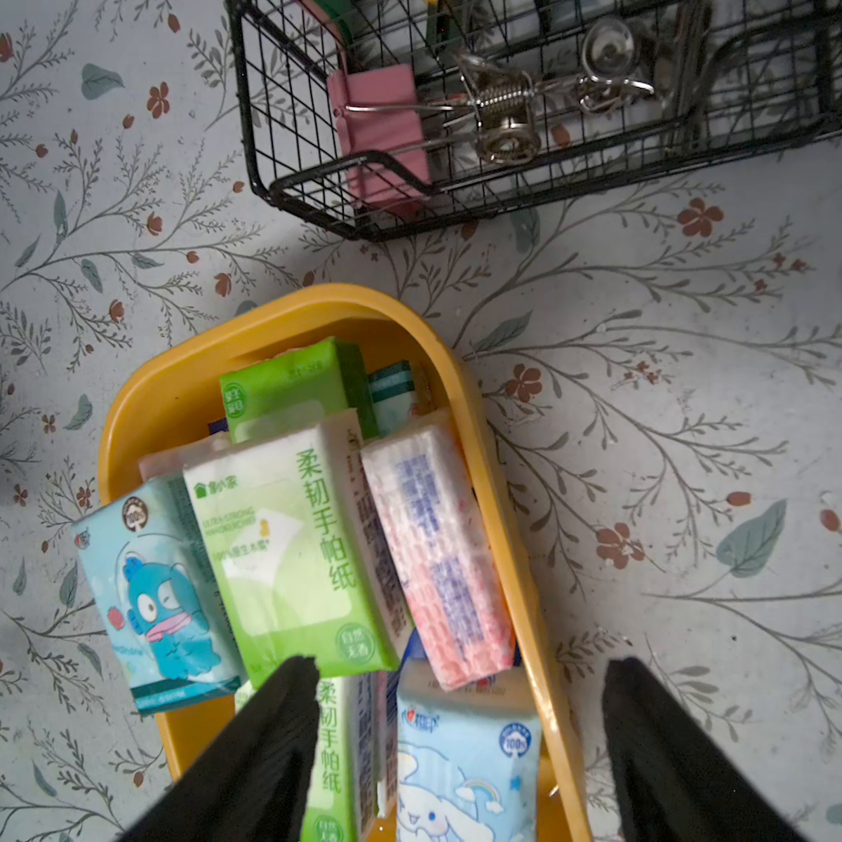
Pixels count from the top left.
Are you pointing at the green packet @ (283, 506) closely enough that the miss is under 4cm?
[a] No
[b] Yes
-> [a] No
whats the distance gripper tips -> the pale blue packet @ (138, 542)
[a] 13.3cm
[b] 8.1cm
-> [a] 13.3cm
What left/right and up/down correction puts the floral cloth @ (817, 370) dead ahead of the jaws?
[a] 13.3cm to the left, then 2.1cm down
[b] 13.3cm to the right, then 2.1cm down
[c] 13.3cm to the left, then 2.1cm up
[d] 13.3cm to the right, then 2.1cm up
-> [d] 13.3cm to the right, then 2.1cm up
